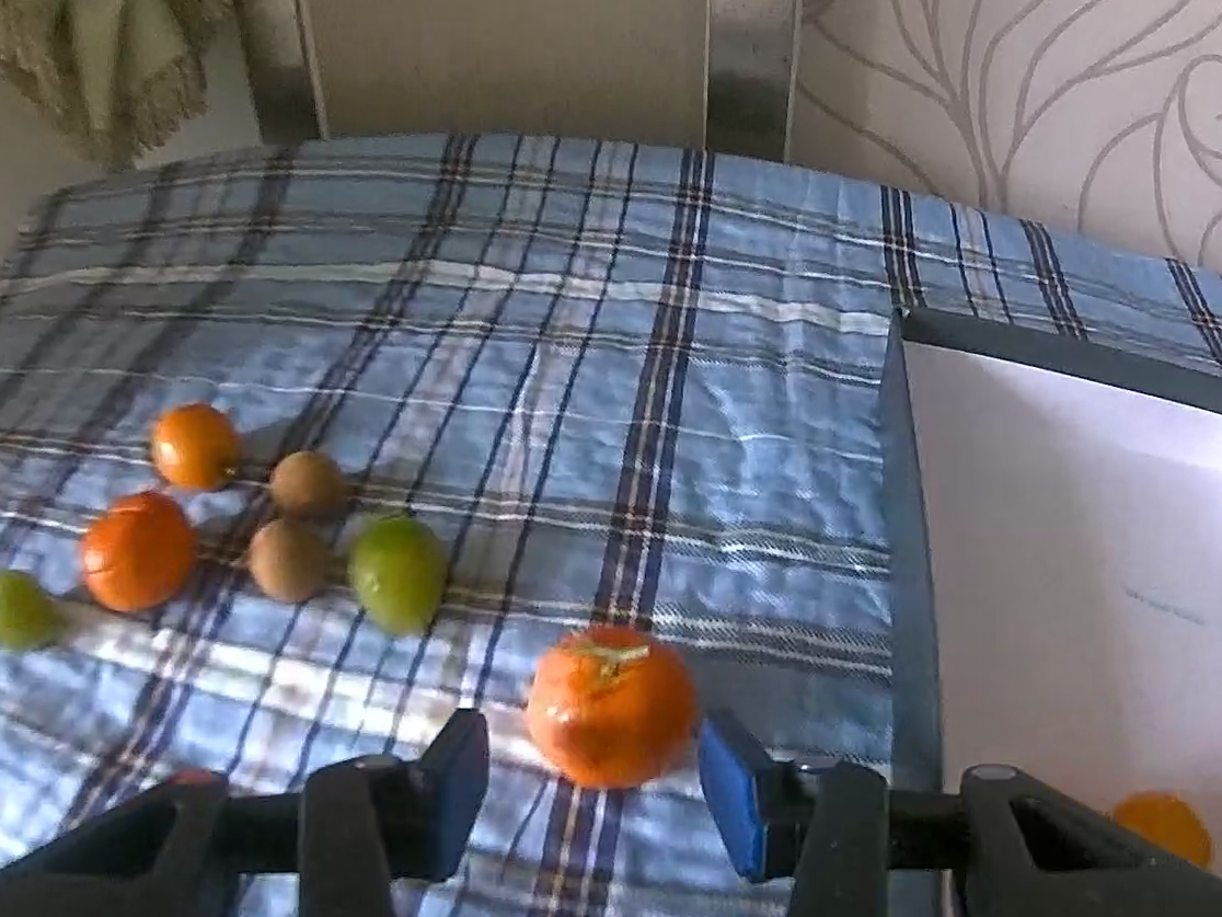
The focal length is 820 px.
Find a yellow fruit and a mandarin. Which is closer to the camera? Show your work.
Yellow fruit: at (1166, 826), depth ≈ 13.8 cm
Mandarin: at (610, 706), depth ≈ 17.7 cm
Compare the depths: 13.8 < 17.7
Closer: yellow fruit
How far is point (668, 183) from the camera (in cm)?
39.4
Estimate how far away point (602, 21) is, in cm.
45.2
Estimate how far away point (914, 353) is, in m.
0.275
